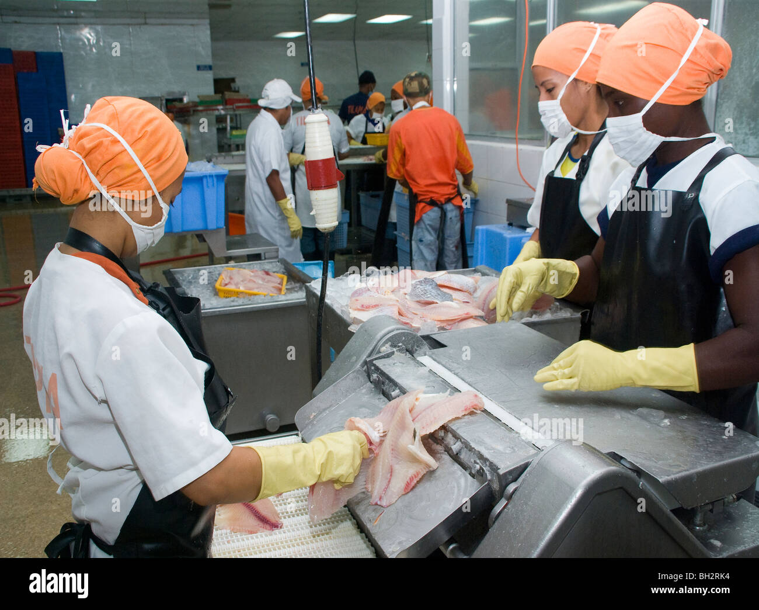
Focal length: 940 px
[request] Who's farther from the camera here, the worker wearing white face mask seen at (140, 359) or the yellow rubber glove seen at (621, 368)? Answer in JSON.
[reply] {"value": "yellow rubber glove"}
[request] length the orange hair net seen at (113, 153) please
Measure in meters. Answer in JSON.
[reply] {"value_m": 0.25}
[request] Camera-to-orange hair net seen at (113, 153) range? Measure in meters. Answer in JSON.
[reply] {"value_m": 1.53}
